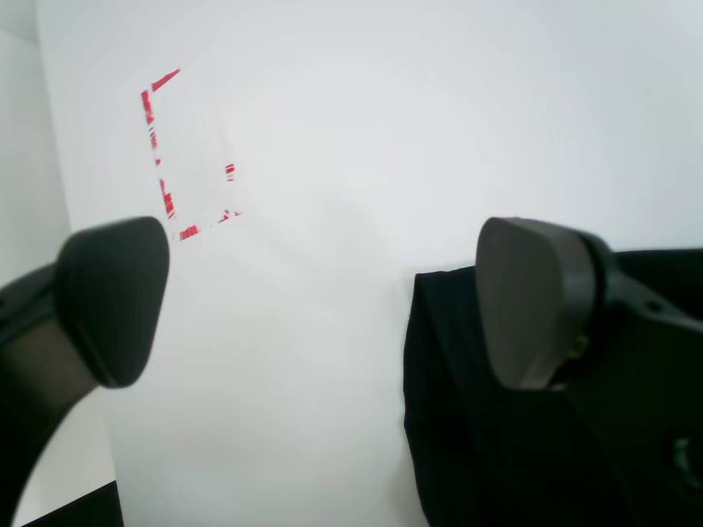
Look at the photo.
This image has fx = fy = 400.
How far is point (34, 137) from where the picture was taken? Use metres. A rough figure will do. Leave out the unit.
=> 0.54
distance camera point (518, 187)
Use metres. A rough figure will do. Leave out the unit.
=> 0.23
Tell me by how much point (688, 265) is farther from the camera than point (87, 276). Use metres. A rough figure will do. Leave out the unit.
=> 0.13
